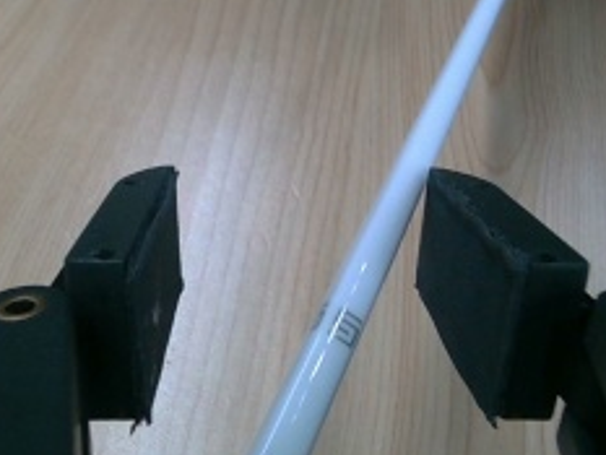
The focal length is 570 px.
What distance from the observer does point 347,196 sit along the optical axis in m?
0.215

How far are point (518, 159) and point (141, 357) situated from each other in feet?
0.601

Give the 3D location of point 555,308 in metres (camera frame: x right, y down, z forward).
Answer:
(0.034, 0.011, 0.079)

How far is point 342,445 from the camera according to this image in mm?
176

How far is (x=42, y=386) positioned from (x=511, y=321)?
0.061 metres

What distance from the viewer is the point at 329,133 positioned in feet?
0.745

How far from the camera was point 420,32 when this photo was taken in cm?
25.1

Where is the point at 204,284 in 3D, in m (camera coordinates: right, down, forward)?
(-0.035, 0.020, 0.198)

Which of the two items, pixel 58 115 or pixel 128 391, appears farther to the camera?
pixel 58 115

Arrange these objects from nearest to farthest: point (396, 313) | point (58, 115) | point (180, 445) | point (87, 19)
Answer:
point (180, 445)
point (396, 313)
point (58, 115)
point (87, 19)

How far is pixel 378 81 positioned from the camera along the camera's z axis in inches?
9.40

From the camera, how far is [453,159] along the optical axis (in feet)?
0.730

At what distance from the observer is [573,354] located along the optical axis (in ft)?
0.263

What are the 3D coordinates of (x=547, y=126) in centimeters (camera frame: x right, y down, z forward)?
(9.7, -4.0, 23.0)

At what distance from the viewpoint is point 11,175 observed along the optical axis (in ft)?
0.710

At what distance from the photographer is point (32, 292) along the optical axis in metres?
0.077

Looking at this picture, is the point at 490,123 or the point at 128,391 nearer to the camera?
the point at 128,391

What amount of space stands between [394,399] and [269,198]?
0.274ft

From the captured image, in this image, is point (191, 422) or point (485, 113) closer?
point (191, 422)

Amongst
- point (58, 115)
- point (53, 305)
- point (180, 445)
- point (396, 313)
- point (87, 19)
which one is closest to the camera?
point (53, 305)

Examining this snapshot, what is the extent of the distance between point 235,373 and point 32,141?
5.00 inches

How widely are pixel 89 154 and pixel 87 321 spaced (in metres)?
0.159

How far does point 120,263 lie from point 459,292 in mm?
53
